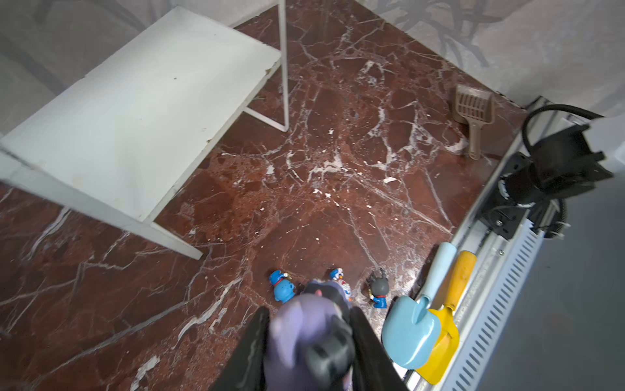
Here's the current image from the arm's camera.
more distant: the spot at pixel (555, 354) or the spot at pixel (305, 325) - the spot at pixel (555, 354)
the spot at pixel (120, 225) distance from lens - 196 millimetres
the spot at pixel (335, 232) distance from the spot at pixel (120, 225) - 300 millimetres
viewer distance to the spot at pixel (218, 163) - 438 millimetres
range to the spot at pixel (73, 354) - 310 millimetres
